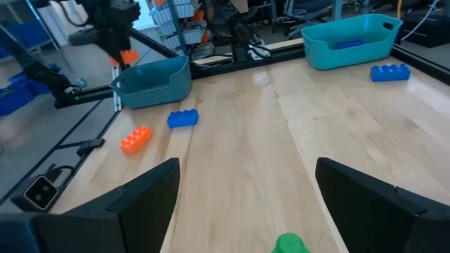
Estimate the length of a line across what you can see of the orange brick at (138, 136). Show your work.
Actual size ≈ 6.6 cm
Edges: (123, 151), (148, 128)
Apparent size = √((148 - 123)² + (151 - 128)²) = 34 px
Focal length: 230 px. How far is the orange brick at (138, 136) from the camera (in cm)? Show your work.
Depth = focal length · actual size / apparent size = 230 · 6.6 / 34 = 44.6 cm
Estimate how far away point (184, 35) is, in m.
2.602
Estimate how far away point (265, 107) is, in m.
0.473
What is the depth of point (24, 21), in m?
3.395
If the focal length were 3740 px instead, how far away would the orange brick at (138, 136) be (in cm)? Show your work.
Depth = focal length · actual size / apparent size = 3740 · 6.6 / 34 = 726.0 cm
